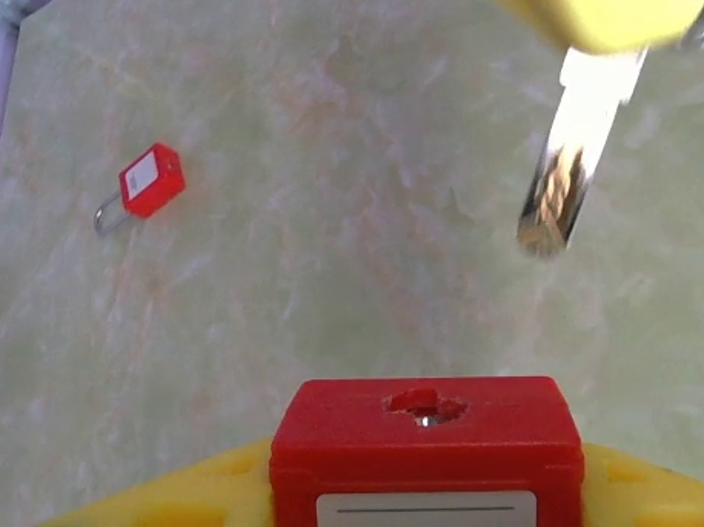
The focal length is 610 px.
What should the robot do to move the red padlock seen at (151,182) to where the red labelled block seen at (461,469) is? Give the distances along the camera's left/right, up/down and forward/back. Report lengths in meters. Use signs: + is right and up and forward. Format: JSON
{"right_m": 0.206, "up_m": -0.075, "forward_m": -0.376}
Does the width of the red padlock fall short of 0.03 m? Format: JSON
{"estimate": false}
